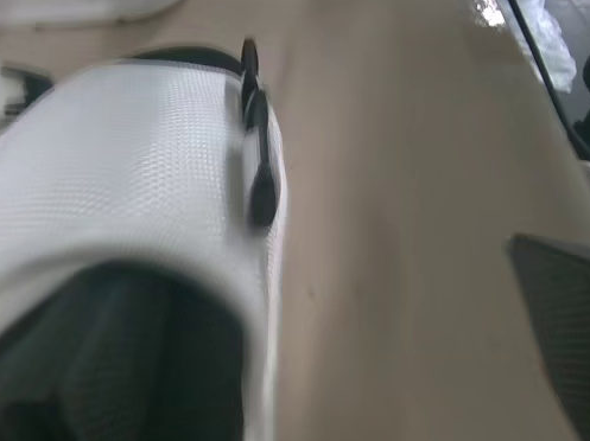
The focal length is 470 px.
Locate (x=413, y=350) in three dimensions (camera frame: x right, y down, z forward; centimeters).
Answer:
(3.8, 4.1, 14.7)

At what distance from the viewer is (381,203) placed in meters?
0.186

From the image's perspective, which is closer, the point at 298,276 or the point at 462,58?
the point at 298,276

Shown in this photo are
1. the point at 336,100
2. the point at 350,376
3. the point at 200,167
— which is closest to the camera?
the point at 200,167

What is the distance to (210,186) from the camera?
0.100m

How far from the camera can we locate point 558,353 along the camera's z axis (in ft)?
0.265

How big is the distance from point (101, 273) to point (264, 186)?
4.1cm

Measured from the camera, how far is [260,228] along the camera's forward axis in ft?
0.327

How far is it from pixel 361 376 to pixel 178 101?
96mm

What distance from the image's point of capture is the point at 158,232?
0.270 feet

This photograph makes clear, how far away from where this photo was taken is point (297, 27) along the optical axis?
0.267 meters

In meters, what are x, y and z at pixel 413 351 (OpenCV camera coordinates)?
(0.037, 0.041, 0.147)

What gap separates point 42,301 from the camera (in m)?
0.074

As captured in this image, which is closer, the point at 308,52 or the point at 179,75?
the point at 179,75

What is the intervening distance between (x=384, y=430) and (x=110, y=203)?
98mm

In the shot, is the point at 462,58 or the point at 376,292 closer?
the point at 376,292

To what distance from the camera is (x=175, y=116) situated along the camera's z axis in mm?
117

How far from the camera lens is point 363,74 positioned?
0.782ft

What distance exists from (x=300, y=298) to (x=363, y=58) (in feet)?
0.471

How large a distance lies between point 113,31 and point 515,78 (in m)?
0.218

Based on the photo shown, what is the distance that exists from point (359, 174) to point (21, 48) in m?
0.200

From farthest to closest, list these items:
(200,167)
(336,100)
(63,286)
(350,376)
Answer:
(336,100) > (350,376) > (200,167) > (63,286)

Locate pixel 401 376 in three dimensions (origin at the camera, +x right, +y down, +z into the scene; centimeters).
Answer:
(3.3, 4.8, 14.2)
